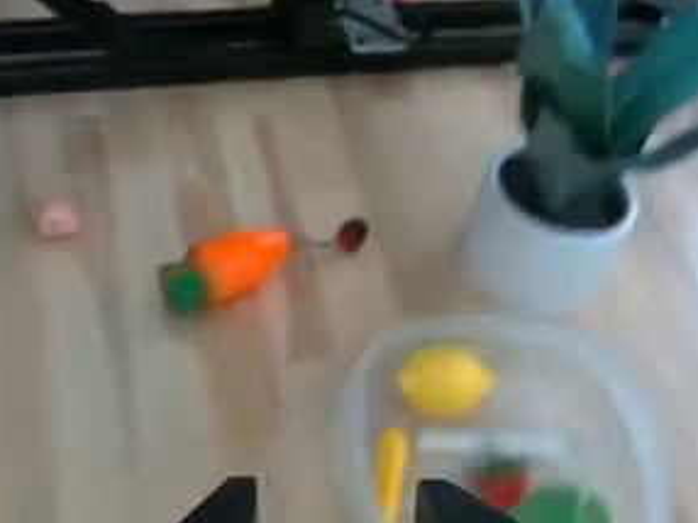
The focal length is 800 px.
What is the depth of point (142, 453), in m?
0.456
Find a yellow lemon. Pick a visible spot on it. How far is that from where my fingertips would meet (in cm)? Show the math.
Where the fingertips would meet: pixel (357, 513), depth ≈ 10.9 cm
Yellow lemon: pixel (445, 377), depth ≈ 44.6 cm
Forward = object depth - fingertip depth = 44.6 - 10.9 = 33.7 cm
Right of the fingertips ≈ 8.2 cm
Down from the fingertips ≈ -1.8 cm
Straight-line distance = √(forward² + right² + down²) = √(33.7² + 8.2² + (-1.8)²) = 34.7 cm
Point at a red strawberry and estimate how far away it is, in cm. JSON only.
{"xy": [499, 477], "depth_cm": 45.6}
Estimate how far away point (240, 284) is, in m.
0.504
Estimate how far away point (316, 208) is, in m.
0.573
